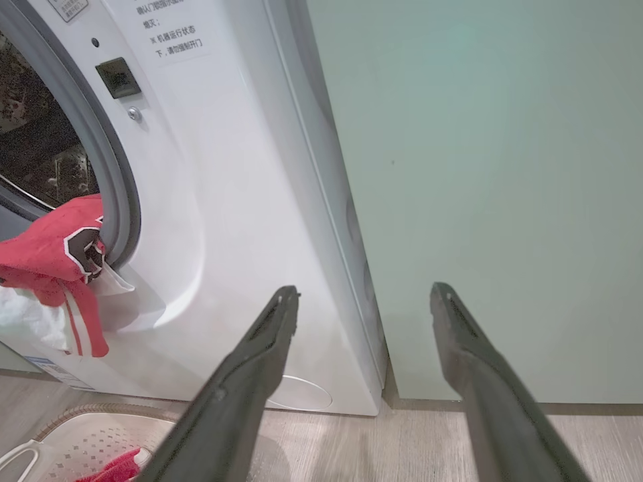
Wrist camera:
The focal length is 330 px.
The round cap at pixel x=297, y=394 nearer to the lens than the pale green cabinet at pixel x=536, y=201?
No.
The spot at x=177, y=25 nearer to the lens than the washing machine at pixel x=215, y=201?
Yes.
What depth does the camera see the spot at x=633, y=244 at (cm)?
19.2 centimeters.
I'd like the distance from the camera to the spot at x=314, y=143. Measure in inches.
9.3 inches.
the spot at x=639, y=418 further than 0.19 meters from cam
Yes.
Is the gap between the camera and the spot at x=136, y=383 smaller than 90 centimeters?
Yes.
